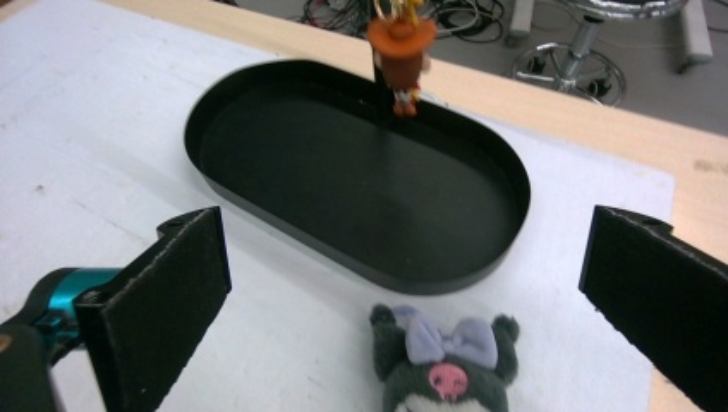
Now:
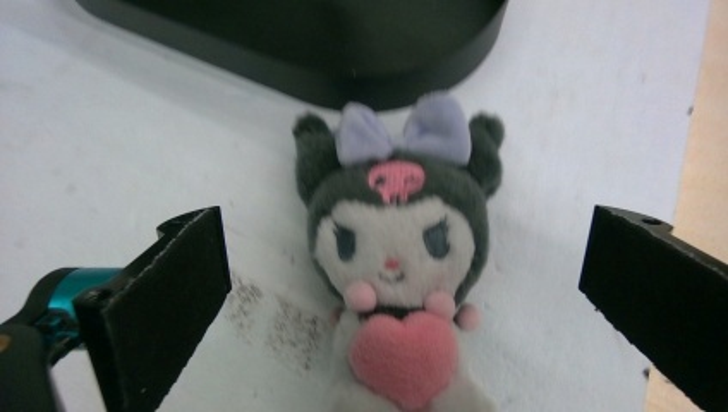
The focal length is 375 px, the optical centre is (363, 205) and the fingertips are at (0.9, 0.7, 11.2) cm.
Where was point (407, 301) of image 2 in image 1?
out of view
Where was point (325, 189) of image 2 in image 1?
[399, 379]
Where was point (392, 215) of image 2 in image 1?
[446, 409]
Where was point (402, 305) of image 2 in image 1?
out of view
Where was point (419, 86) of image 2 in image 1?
[458, 283]
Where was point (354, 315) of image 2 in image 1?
out of view
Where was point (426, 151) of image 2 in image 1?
[467, 356]
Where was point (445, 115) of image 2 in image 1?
[480, 334]
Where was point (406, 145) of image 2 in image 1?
[453, 350]
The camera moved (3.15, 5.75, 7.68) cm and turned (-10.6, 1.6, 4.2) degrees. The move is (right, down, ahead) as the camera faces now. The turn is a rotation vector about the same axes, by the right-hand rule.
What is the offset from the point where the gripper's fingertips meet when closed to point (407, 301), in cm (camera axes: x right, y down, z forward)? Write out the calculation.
Same point in image 1: out of view, so can't triangulate
Depth by eye ≈ 11.8 cm
Right of the camera = (x − centre x) × depth / focal length = (407 − 363) × 11.8 / 375 = 1.4 cm
Down from the camera = (y − centre y) × depth / focal length = (301 − 205) × 11.8 / 375 = 3.0 cm
From the fingertips = (right, down, depth) − fingertips = (1.4, 3.0, 11.8) − (0.9, 0.7, 11.2) = (0.5, 2.3, 0.6) cm
Is that point where the fingertips would close? no
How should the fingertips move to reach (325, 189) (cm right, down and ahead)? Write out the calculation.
Same point in image 1: (399, 379)
Lens distortion: small
Without the rotation = (399, 379) rotated by (10.6, -1.6, -4.2) degrees = (396, 298)
Parallax in y = 298 − 189 = 109 px
Pixels from centre = 298 − 205 = 93 px
Depth = (focal length × move down − pixels from centre × move ahead) / parallax = (375 × 5.75 − 93 × 7.68) / 109 = (2156.25 − 714.24) / 109 = 1442.01 / 109 = 13.2 cm
Right of the camera = (x − centre x) × depth / focal length = (325 − 363) × 13.2 / 375 = -1.3 cm
Down from the camera = (y − centre y) × depth / focal length = (189 − 205) × 13.2 / 375 = -0.6 cm
From the fingertips = (right, down, depth) − fingertips = (-1.3, -0.6, 13.2) − (0.9, 0.7, 11.2) = (-2.2, -1.3, 2.0) cm
Is that point where the fingertips would close? no
